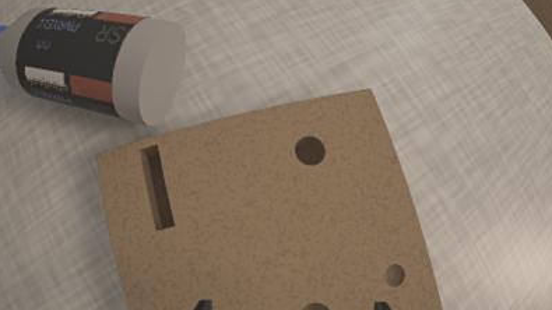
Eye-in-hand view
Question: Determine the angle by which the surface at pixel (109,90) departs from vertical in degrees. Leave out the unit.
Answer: 36

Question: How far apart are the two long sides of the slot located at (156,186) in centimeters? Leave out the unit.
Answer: 1.0

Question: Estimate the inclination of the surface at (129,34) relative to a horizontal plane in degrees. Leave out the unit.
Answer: 6

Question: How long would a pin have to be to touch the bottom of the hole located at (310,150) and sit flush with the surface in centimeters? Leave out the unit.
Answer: 1.3

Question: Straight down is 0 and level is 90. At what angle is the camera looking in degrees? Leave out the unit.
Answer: 18

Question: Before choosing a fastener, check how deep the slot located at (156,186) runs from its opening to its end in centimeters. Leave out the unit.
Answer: 1.6

